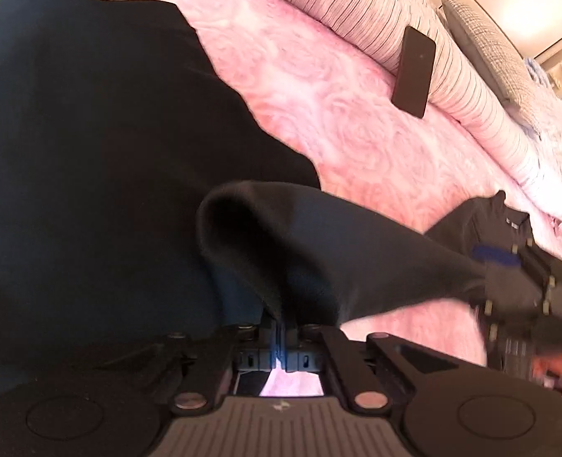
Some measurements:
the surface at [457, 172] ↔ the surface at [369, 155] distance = 23 cm.
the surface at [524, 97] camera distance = 52 cm.
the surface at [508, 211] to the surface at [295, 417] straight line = 68 cm.
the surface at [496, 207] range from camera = 49 cm.
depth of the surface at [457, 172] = 48 cm.
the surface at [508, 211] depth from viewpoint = 53 cm.
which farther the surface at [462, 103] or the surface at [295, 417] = The surface at [462, 103].
